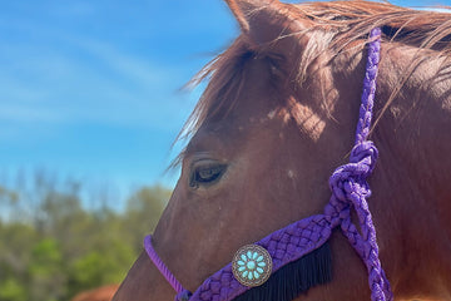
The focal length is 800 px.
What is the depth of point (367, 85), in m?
1.183
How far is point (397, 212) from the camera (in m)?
1.189
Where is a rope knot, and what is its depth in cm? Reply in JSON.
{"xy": [353, 172], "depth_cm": 115.3}
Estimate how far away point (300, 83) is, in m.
1.196
